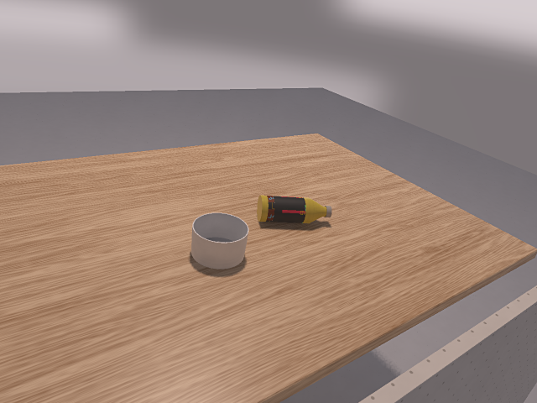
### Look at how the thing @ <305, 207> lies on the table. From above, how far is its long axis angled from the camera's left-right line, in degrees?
9 degrees

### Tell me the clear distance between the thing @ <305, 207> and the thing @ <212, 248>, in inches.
3.9 inches

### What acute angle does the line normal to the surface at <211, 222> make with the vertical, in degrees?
89 degrees

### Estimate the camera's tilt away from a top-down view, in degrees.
62 degrees

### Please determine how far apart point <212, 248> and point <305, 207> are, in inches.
11.5 inches

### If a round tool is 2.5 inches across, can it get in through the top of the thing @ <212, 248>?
Yes

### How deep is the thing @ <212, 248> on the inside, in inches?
2.4 inches

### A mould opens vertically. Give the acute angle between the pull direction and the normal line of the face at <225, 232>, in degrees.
87 degrees

